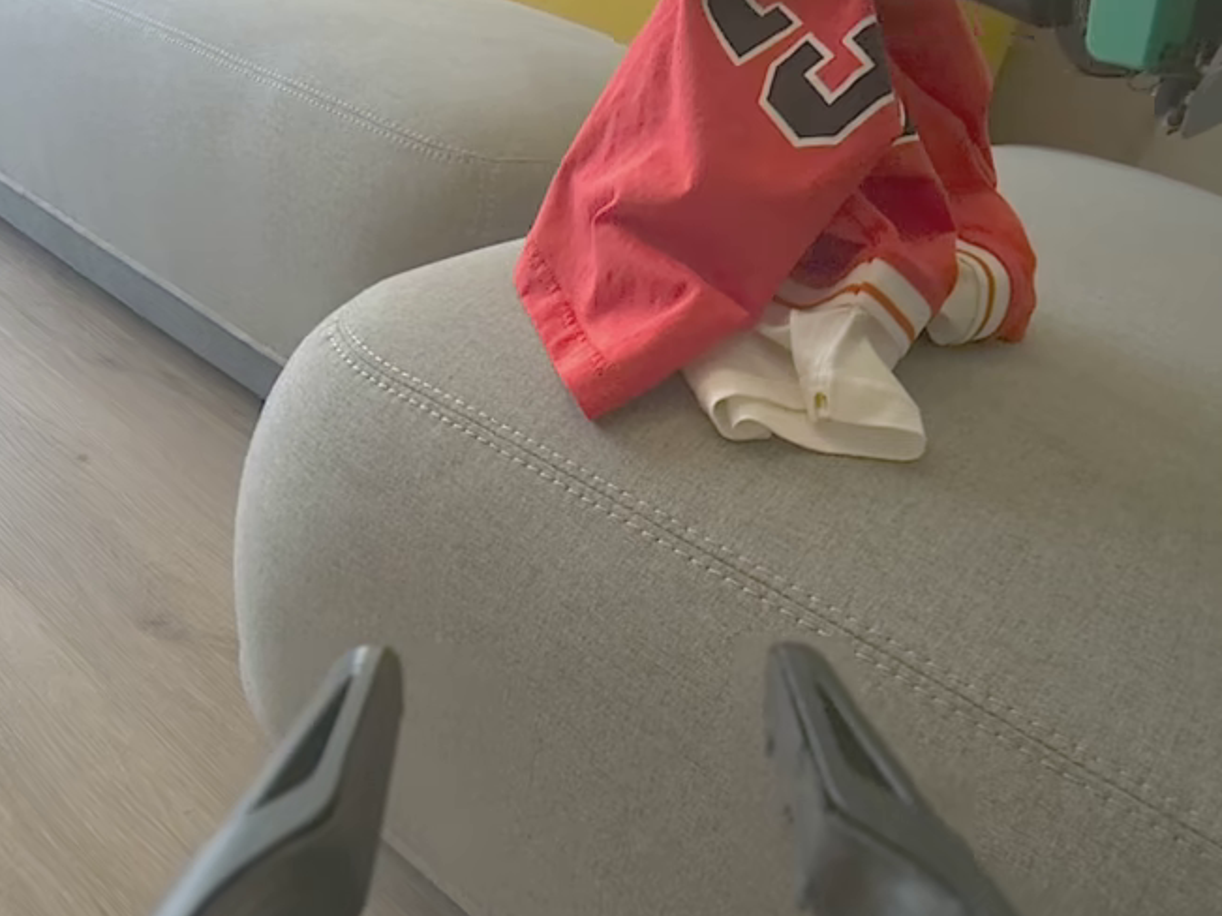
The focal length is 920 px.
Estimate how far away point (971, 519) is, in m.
0.337
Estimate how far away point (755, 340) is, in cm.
36.9
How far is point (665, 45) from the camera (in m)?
0.355
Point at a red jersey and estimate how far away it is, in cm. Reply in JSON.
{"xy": [764, 162], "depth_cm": 34.0}
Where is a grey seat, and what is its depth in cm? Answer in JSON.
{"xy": [1008, 573], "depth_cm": 32.0}
